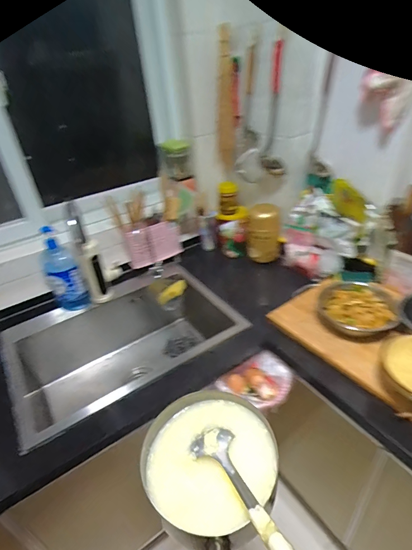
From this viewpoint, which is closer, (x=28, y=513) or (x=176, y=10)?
(x=28, y=513)

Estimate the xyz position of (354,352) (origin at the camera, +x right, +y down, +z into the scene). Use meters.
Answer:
(0.338, 0.177, 0.741)

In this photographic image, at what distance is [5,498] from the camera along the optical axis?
23.09 inches

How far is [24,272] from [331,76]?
3.353 ft

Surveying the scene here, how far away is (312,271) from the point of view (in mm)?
1007

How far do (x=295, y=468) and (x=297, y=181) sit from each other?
114.8cm

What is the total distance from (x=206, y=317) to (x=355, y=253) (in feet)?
1.815

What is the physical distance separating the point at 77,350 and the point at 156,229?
1.479ft

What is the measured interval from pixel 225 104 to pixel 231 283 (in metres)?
0.611

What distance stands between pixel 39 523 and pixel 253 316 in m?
0.857

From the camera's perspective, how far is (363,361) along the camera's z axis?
2.373ft

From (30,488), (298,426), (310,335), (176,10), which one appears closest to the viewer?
(30,488)

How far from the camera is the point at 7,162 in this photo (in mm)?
847

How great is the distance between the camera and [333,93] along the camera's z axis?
2.874ft

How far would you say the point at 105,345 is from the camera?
106.7cm

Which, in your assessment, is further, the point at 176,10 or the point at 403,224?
the point at 176,10

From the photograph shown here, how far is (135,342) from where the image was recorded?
44.36 inches

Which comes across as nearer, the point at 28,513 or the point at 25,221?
the point at 28,513

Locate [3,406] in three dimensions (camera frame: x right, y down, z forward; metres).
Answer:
(-0.552, 0.358, 0.884)

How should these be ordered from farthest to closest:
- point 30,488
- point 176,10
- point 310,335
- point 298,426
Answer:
point 298,426 > point 176,10 > point 310,335 > point 30,488

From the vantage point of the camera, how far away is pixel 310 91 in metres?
0.919

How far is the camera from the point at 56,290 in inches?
39.55

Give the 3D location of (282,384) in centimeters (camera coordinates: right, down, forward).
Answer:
(18.7, 26.9, 79.7)
